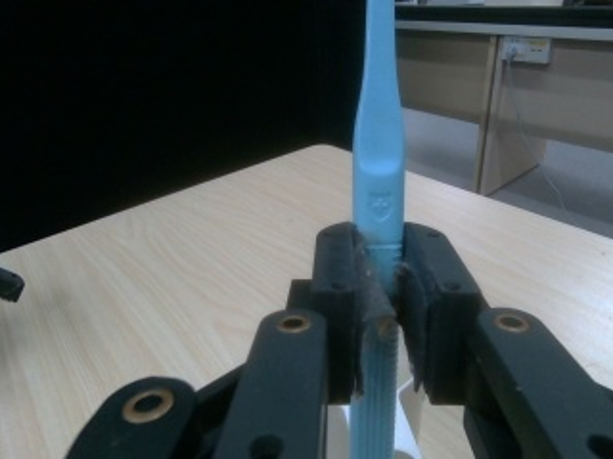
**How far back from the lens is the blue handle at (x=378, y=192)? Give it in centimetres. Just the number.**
9

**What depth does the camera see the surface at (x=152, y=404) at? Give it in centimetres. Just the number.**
6

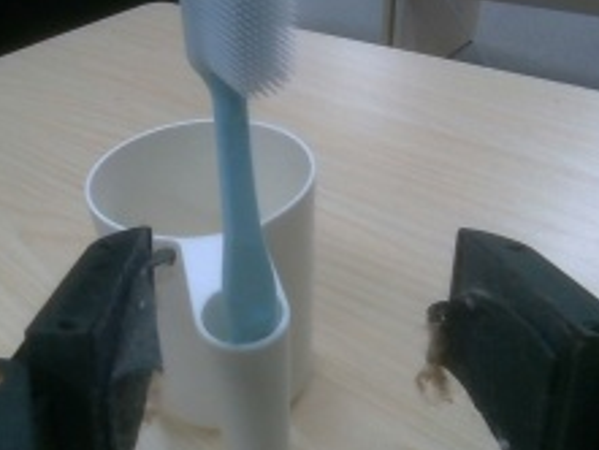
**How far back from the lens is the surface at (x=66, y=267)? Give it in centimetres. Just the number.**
30

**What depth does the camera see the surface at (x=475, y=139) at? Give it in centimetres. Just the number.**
39

